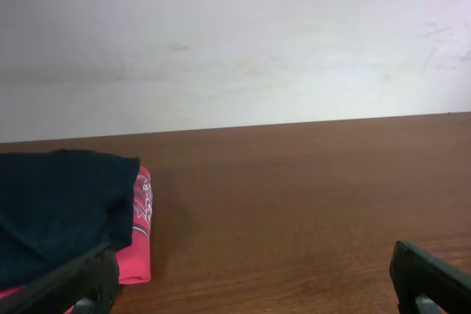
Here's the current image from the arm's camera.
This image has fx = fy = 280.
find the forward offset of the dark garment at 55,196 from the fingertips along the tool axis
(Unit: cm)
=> Something like 15.4 cm.
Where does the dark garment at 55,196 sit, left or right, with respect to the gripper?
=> Going by the photo, left.
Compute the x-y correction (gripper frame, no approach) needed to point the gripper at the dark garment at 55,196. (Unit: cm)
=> Move the gripper 19.3 cm left and 8.0 cm down.
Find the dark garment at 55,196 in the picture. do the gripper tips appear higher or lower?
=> The gripper tips are lower in the picture.
